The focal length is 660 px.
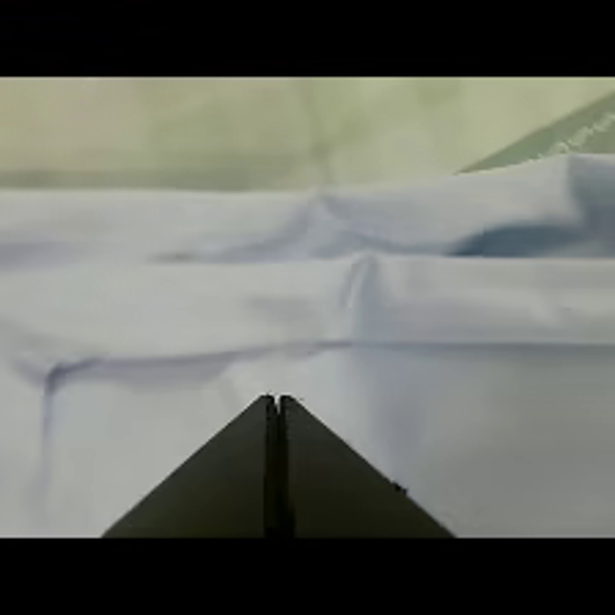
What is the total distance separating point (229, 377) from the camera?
285mm

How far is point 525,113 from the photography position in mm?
412

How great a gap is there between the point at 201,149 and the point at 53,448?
0.440 ft

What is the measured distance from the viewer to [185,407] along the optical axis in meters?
0.272

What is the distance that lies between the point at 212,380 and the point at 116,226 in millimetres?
75

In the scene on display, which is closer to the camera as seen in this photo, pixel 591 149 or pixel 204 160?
pixel 204 160

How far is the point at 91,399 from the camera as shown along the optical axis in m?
0.249

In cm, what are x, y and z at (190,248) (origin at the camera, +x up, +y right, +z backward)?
(2.9, -4.0, -27.5)

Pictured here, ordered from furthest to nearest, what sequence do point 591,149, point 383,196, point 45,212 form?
point 591,149 → point 383,196 → point 45,212

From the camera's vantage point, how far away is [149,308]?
10.36 inches

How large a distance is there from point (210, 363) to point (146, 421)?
36 millimetres

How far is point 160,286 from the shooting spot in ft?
0.874

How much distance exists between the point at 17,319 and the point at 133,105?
0.313 ft

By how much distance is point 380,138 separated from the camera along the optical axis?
339 millimetres

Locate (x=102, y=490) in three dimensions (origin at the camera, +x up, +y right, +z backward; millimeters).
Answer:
(-65, -70, -251)

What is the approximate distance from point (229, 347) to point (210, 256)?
4.0 cm

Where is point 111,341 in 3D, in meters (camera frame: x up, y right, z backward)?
(-0.009, -0.067, -0.254)

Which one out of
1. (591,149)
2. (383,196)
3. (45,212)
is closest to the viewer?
(45,212)

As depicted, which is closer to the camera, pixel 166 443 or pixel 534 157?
pixel 166 443

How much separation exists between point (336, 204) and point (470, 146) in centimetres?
11.2

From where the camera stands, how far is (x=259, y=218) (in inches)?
11.60

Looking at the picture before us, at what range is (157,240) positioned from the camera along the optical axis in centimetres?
26.6

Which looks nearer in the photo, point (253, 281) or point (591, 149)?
point (253, 281)
